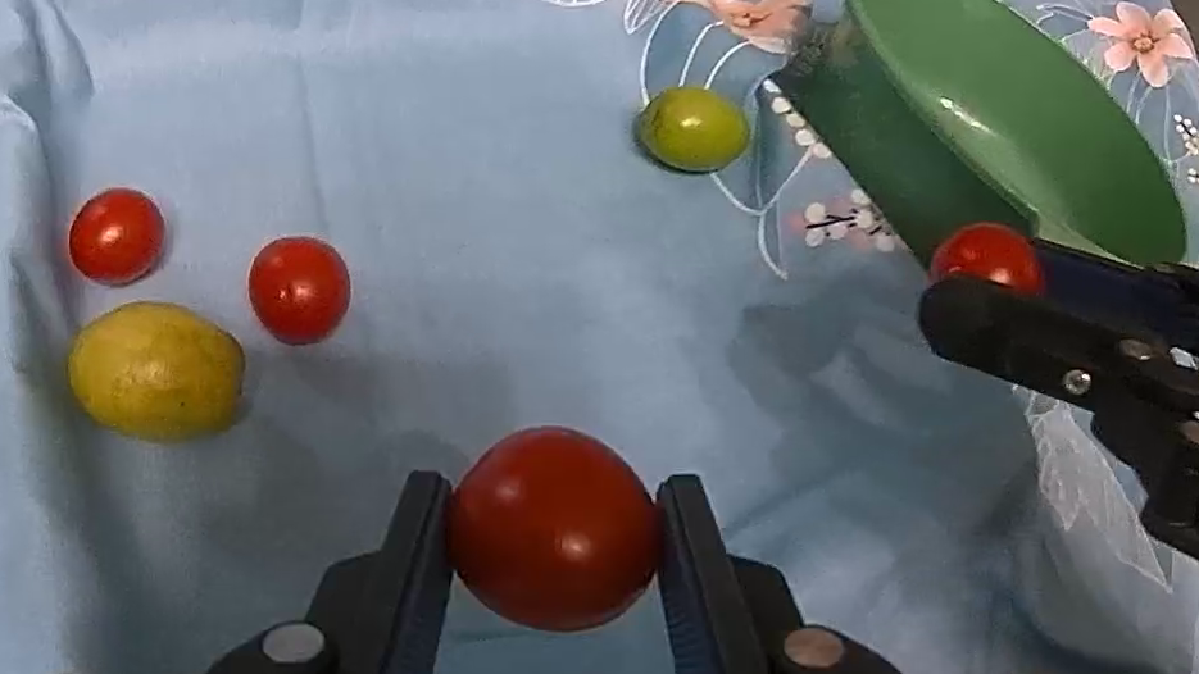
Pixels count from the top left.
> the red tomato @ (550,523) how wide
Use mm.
About 30 mm
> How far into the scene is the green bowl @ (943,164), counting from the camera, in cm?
About 24.8 cm
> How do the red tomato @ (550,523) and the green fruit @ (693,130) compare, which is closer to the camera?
The red tomato
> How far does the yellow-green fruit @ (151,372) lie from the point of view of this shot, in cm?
About 16.2 cm
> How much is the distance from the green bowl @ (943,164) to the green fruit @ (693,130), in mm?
About 94 mm
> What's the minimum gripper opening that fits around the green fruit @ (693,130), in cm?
About 4.1 cm
